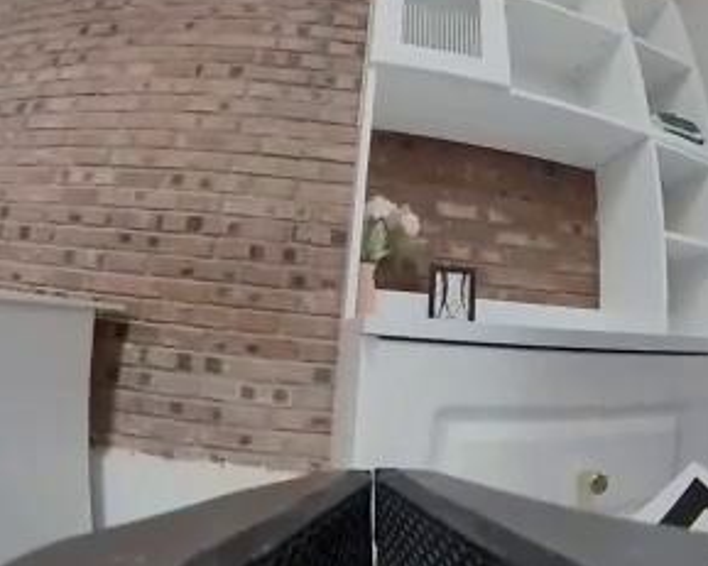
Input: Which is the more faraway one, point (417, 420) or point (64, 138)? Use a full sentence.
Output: As for point (417, 420) and point (64, 138), the farther away is point (64, 138).
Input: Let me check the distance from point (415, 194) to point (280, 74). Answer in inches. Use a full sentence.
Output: In the real scene, point (415, 194) and point (280, 74) are separated by 21.5 inches, point to point.
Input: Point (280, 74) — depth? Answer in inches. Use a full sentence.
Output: The picture puts point (280, 74) at a depth of 39.8 inches.
